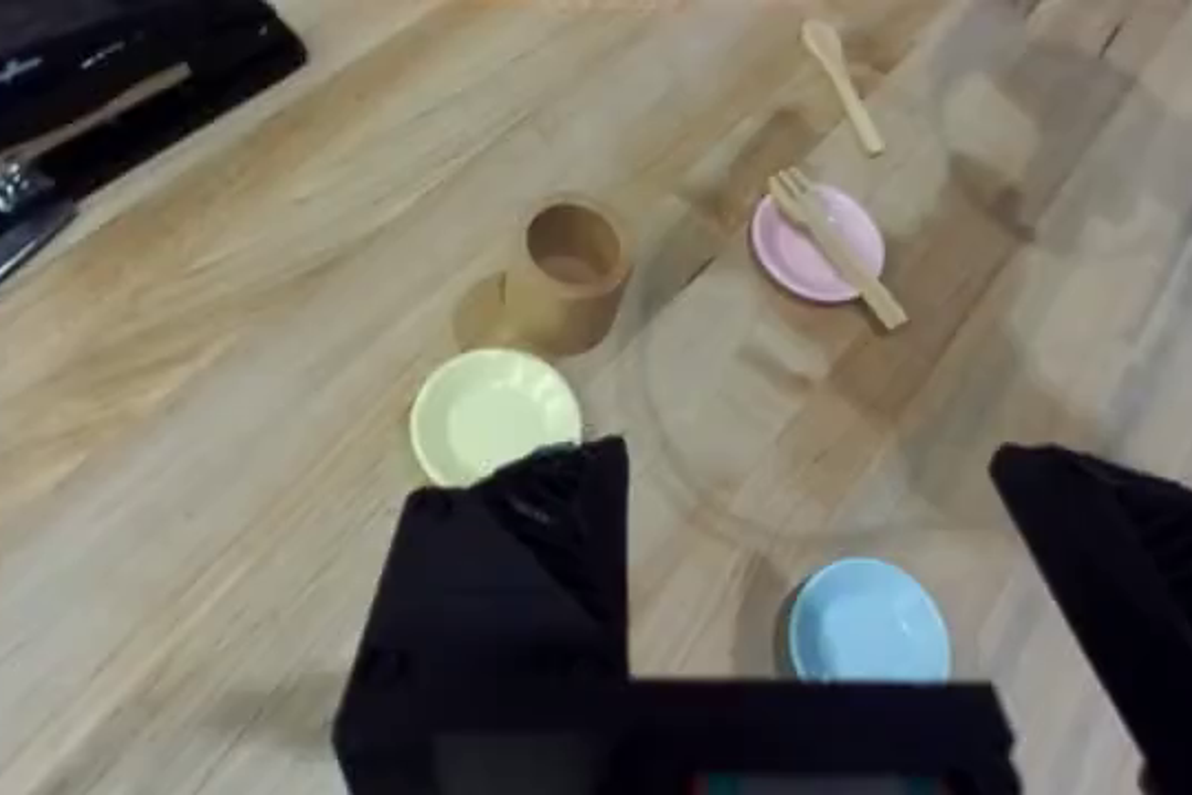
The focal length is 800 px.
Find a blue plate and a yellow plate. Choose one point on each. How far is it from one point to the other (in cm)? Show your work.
Blue plate: pixel (866, 619), depth ~ 38.3 cm
Yellow plate: pixel (497, 405), depth ~ 39.1 cm
Gap in the image plane ~ 20.4 cm
Depth gap = 39.1 - 38.3 = 0.8 cm
Straight-line distance = sqrt(gap in the image plane**2 + depth gap**2) = sqrt(20.4**2 + 0.8**2) = 20.4 cm
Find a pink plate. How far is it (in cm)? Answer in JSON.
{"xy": [797, 266], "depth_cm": 45.7}
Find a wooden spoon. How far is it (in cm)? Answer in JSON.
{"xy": [817, 32], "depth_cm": 54.0}
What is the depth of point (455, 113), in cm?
45.9
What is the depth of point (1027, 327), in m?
0.479
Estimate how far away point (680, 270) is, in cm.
44.7
